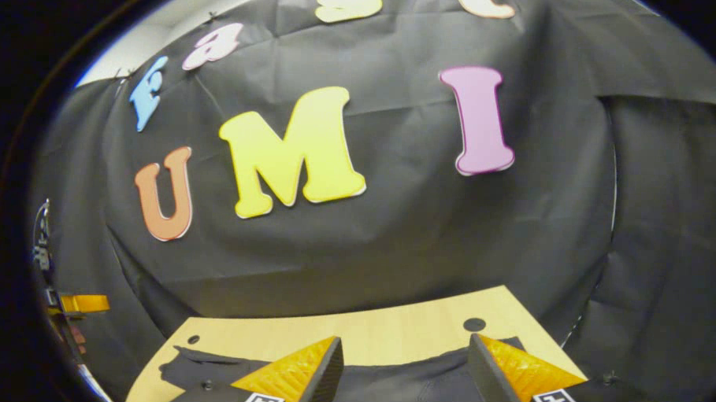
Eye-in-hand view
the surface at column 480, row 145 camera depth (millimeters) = 538
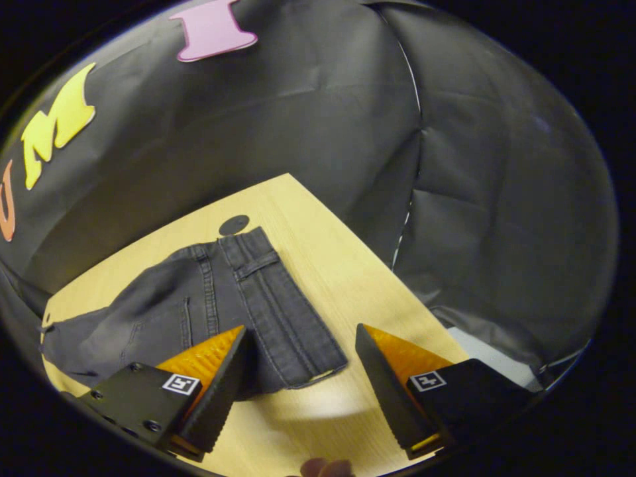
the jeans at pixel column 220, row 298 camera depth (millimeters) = 189
